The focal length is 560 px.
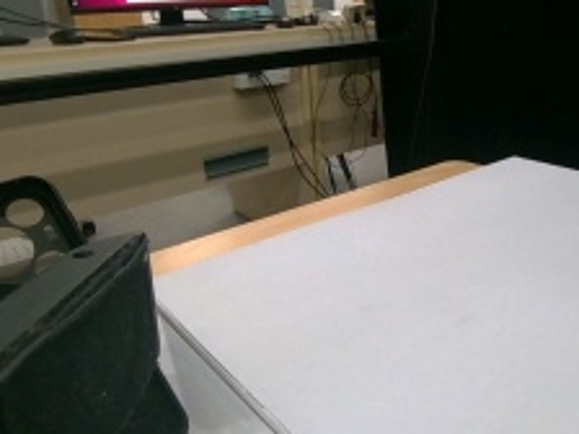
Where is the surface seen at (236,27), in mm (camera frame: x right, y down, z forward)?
(-157, -586, 1762)

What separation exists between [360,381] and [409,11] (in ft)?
4.53

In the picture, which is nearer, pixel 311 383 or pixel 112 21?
pixel 311 383

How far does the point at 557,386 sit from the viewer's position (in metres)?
0.30

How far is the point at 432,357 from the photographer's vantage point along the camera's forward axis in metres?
0.34

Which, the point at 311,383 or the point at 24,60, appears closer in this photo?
the point at 311,383

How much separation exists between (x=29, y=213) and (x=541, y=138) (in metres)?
1.31

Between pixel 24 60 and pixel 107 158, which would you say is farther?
pixel 107 158

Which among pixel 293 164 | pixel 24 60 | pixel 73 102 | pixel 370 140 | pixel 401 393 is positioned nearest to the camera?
pixel 401 393

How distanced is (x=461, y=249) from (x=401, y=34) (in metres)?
1.17

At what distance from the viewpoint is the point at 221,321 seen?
0.40 meters

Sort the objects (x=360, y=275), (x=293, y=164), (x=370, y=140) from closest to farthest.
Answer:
(x=360, y=275)
(x=293, y=164)
(x=370, y=140)

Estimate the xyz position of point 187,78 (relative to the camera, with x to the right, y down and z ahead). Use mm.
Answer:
(-208, -289, 1205)

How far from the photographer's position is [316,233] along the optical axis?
537mm

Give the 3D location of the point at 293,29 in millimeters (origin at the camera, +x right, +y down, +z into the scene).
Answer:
(16, -558, 1682)

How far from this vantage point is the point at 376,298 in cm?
41.3

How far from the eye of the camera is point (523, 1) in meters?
1.35

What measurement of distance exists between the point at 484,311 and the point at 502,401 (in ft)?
0.32

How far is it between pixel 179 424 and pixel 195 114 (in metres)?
1.38

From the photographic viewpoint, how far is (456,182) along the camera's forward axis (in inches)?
25.33

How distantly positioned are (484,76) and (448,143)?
8.57 inches

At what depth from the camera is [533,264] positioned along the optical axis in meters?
0.44

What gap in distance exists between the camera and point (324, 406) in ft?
1.01
